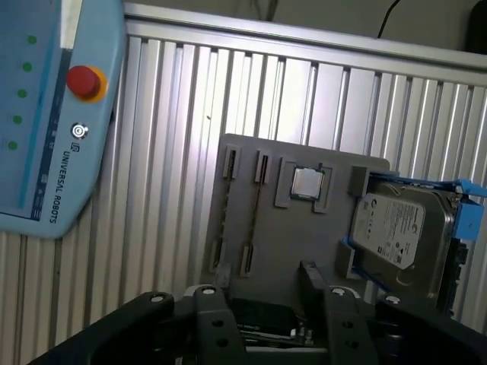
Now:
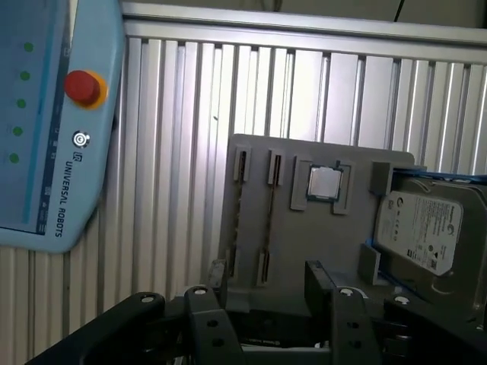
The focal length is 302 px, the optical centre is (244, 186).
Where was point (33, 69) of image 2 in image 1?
[35, 61]
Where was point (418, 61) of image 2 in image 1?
[397, 76]
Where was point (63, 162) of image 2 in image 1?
[61, 152]
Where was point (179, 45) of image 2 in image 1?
[178, 46]
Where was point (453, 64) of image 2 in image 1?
[428, 80]
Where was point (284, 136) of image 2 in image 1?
[272, 138]
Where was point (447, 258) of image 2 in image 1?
[410, 253]
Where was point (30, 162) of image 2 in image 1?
[28, 150]
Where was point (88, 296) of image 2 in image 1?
[78, 281]
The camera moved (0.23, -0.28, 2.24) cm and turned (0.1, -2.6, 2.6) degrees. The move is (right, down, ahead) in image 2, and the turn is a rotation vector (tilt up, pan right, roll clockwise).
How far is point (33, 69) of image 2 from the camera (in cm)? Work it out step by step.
Match in image 1: (35, 61)
Lens distortion: small
Without the rotation = (35, 61) rotated by (-0.1, 2.6, -2.6) degrees = (50, 74)
Parallax in x = 50 - 33 = 17 px
Pixels from centre = 50 - 244 = -194 px
Depth = (focal length * move right - pixels from centre * move ahead) / parallax = (302 * 0.23 - (-194) * 2.24) / 17 = (69.46 - (-434.56)) / 17 = 504.02 / 17 = 29.6 cm
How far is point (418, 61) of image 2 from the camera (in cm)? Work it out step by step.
Match in image 1: (397, 76)
Lens distortion: small
Without the rotation = (397, 76) rotated by (-0.1, 2.6, -2.6) degrees = (409, 67)
Parallax in x = 409 - 418 = -9 px, too small to triangulate
Depth ~ 32.9 cm
